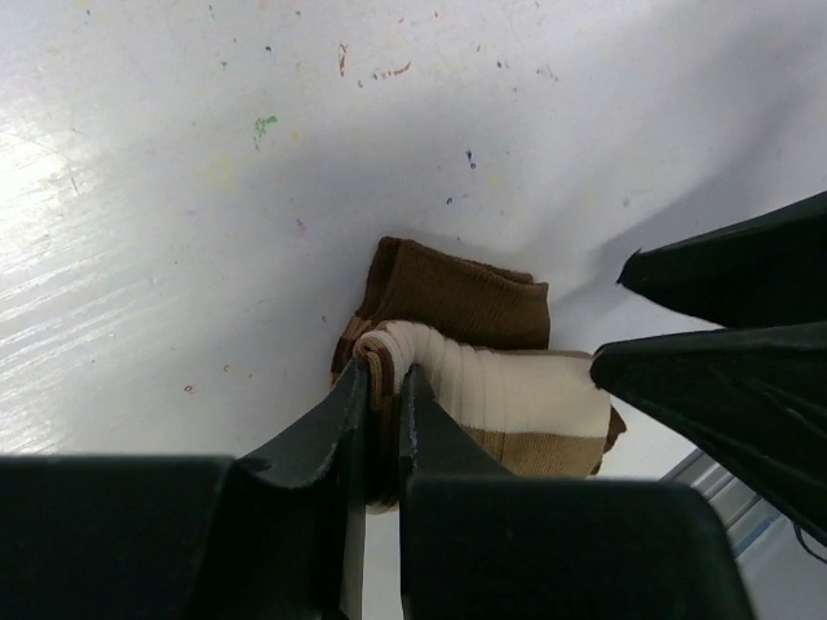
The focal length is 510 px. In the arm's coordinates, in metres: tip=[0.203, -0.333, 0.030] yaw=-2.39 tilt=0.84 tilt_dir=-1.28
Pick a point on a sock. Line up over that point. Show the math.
Sock: pixel (530, 406)
Going straight down, the gripper lands at: (364, 356)
Error right in the image ≈ 0.039 m
Error up in the image ≈ -0.010 m
Image right, in the arm's axes = (cos(yaw), sin(yaw)) = (cos(-2.39), sin(-2.39)) = (-0.731, -0.683)
Image up, in the arm's axes = (-sin(yaw), cos(yaw)) = (0.683, -0.731)
Move = error right * image right + error up * image up = 0.039 * (-0.731, -0.683) + (-0.010) * (0.683, -0.731) = (-0.035, -0.019) m
Target = tip + move = (0.203, -0.333) + (-0.035, -0.019) = (0.168, -0.352) m
Length of the move = sqrt((-0.035)^2 + (-0.019)^2) = 0.040 m
Already lined up (within 0.02 m)? 0.040 >= 0.02, so no
